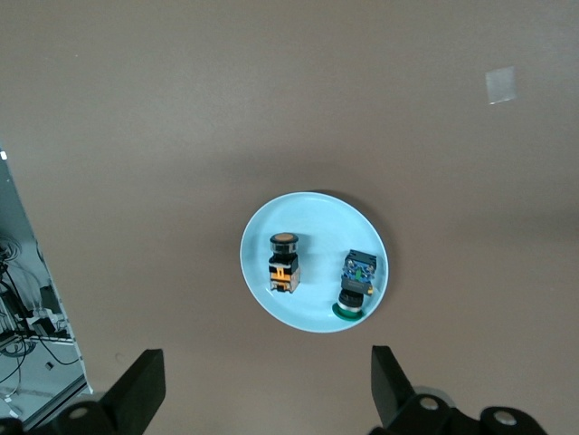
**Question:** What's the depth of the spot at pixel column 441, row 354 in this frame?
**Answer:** 0.430 metres

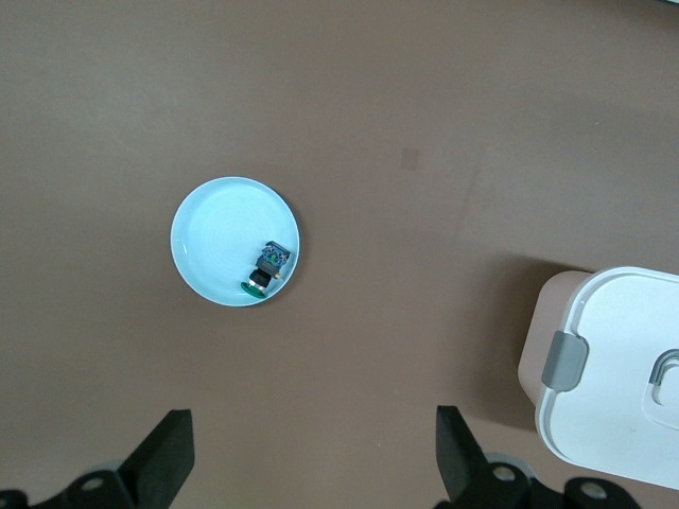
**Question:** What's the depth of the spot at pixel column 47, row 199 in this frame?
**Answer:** 0.601 metres

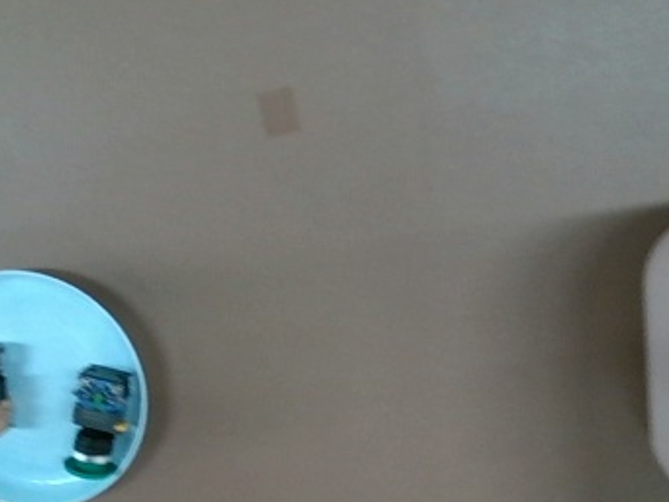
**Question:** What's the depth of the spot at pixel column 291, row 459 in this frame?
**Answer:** 0.554 metres

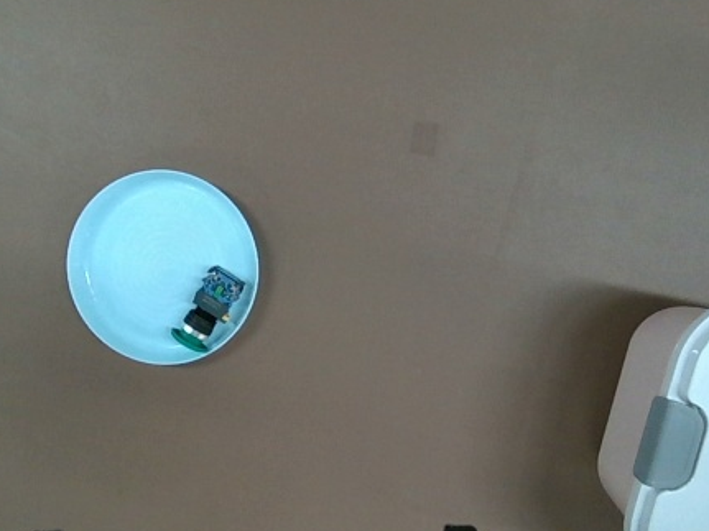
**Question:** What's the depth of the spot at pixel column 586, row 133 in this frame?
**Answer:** 0.606 metres

